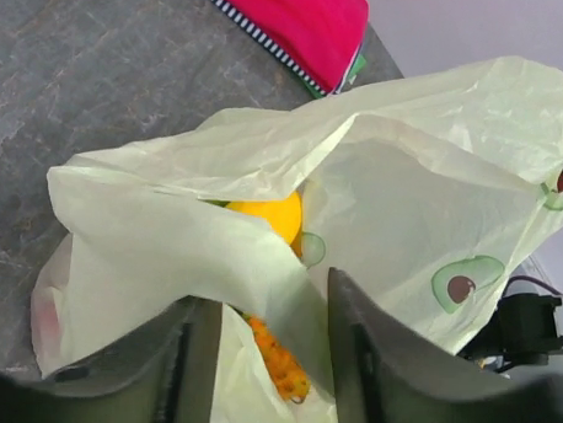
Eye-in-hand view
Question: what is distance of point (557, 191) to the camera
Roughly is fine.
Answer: 27cm

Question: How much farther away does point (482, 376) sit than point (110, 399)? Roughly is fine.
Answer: 2cm

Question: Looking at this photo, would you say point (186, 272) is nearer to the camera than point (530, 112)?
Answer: yep

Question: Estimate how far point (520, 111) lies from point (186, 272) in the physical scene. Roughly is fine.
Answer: 20cm

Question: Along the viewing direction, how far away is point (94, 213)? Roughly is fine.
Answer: 16cm

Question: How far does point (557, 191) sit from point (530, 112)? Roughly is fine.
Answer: 5cm

